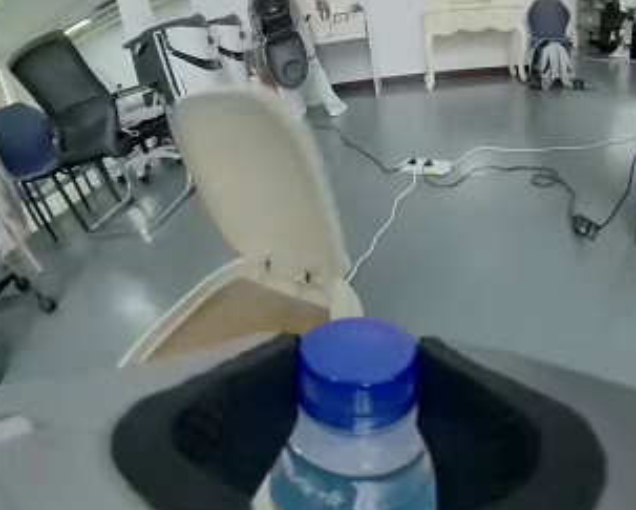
(1) Which is closer to the camera if you compare the spot at pixel (380,234) and the spot at pixel (196,19)?
Solution: the spot at pixel (380,234)
(2) Which is closer to the camera if you compare the spot at pixel (565,49) and the spot at pixel (147,320)?
Solution: the spot at pixel (147,320)
(3) Which is closer to the camera if you compare the spot at pixel (351,110) and the spot at pixel (103,301)?
Solution: the spot at pixel (103,301)
(4) Give the depth of the spot at pixel (494,45) relative to the camera. Answer in feet.
Solution: 8.6 ft
(5) Judging from the image, how far is the spot at pixel (103,301) from the spot at pixel (351,110), in feet?
Solution: 7.6 ft
(6) So how far is the spot at pixel (196,19) from the spot at pixel (380,234), in feet?
Solution: 8.5 ft
(7) Can you estimate how far the spot at pixel (147,320) is from the spot at pixel (565,49), in feet?
Solution: 11.9 ft
